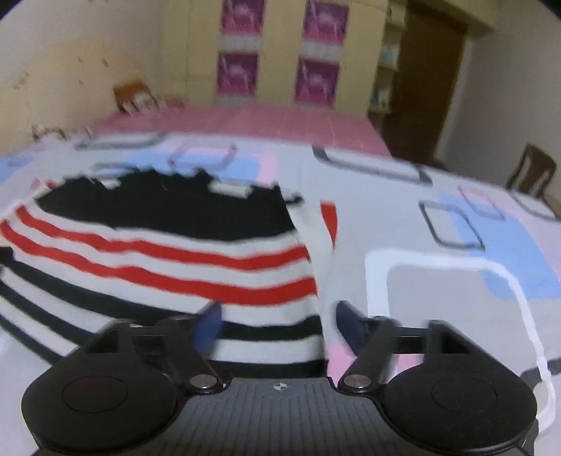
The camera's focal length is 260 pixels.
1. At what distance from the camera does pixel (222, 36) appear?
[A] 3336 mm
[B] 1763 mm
[B] 1763 mm
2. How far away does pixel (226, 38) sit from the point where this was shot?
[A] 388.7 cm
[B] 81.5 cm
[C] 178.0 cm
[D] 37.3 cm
[C] 178.0 cm
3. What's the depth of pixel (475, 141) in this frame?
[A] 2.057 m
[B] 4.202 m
[A] 2.057 m
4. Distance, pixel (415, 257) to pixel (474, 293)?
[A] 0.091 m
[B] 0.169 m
[A] 0.091 m
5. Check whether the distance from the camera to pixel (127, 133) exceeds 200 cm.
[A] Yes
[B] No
[B] No
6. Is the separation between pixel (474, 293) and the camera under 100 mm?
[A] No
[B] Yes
[A] No
